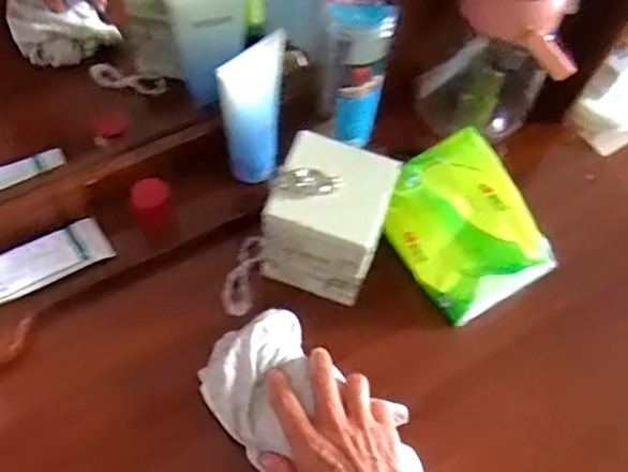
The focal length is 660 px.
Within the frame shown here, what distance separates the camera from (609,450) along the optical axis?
552 mm

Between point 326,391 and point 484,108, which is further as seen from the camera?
point 484,108

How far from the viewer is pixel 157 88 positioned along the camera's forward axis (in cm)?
65.6

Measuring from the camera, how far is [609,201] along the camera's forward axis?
2.046ft

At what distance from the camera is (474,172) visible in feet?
1.800

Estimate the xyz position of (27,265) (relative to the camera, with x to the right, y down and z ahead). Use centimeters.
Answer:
(-22.3, 2.3, 51.2)

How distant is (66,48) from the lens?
0.646 meters

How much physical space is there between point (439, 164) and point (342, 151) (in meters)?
0.102

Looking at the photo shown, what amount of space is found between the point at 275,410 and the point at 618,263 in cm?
34.2

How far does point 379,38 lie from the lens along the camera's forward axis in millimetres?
488

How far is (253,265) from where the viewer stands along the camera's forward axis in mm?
566

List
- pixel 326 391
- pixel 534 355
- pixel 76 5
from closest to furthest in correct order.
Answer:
pixel 326 391 → pixel 534 355 → pixel 76 5

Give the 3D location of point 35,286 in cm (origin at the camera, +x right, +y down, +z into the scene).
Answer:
(-21.8, 4.0, 51.5)

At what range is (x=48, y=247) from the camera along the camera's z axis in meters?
0.522

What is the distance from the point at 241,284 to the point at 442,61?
11.23 inches

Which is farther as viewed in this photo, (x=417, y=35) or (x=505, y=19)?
(x=417, y=35)

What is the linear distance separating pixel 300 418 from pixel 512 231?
0.223 meters

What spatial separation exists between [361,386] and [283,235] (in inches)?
4.88

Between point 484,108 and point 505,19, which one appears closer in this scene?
point 505,19

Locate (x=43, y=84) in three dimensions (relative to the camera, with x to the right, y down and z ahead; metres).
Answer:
(-0.352, -0.197, 0.855)

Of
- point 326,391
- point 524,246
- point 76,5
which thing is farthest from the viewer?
point 76,5

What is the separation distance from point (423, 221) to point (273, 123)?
0.149 metres

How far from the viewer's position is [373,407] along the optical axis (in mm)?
470
